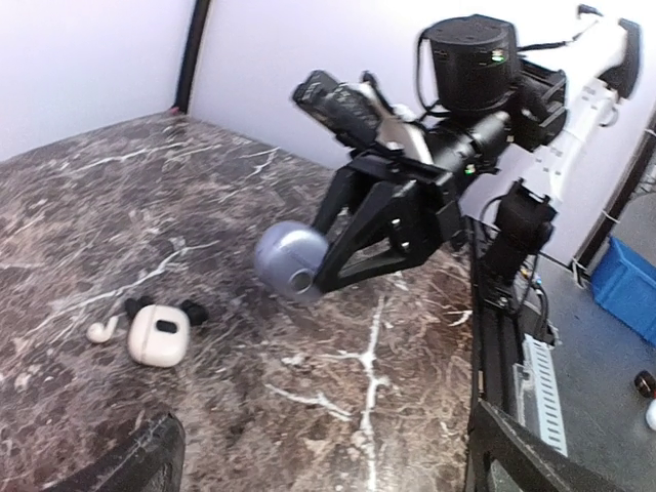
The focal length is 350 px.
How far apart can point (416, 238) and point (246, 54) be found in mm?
678

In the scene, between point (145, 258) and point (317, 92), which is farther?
point (145, 258)

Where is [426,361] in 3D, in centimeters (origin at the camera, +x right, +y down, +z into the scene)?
(10.6, 11.2, 32.5)

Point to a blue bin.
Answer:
[627,287]

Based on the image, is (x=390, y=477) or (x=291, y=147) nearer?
(x=390, y=477)

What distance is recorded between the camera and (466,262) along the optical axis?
0.524 meters

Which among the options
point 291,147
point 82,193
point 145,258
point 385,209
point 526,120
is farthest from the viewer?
point 291,147

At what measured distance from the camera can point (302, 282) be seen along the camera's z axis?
23.1 centimetres

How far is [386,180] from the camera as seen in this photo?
21.9 centimetres

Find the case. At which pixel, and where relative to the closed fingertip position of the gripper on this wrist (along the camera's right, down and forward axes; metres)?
[290, 261], offset (-0.021, -0.045, 0.133)

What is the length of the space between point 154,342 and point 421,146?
0.234m

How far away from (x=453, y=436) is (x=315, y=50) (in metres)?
0.703

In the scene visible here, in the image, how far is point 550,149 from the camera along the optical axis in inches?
15.47

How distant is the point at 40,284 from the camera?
0.252 metres

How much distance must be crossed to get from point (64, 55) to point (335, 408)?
2.157 ft

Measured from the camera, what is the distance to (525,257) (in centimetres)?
45.2

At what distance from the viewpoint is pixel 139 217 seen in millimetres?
378

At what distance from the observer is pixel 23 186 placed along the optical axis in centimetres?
35.0

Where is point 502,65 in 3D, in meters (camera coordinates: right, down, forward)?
(0.129, -0.128, 0.202)
